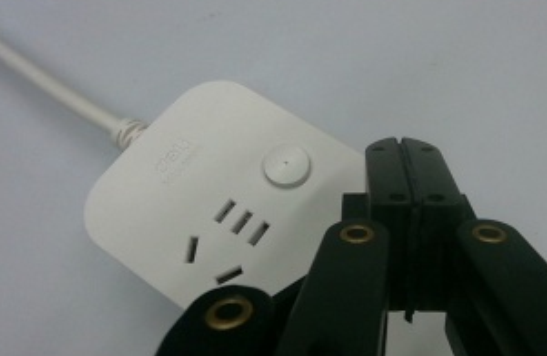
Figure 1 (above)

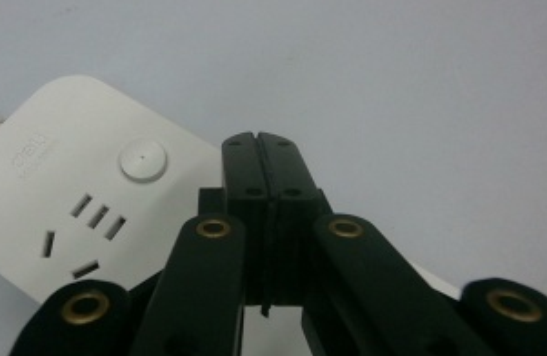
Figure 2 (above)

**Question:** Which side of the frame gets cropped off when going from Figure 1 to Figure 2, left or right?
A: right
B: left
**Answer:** B

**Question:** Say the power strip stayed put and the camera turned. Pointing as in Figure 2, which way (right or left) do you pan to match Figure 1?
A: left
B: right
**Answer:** A

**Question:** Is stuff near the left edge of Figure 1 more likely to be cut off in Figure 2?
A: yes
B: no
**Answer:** A

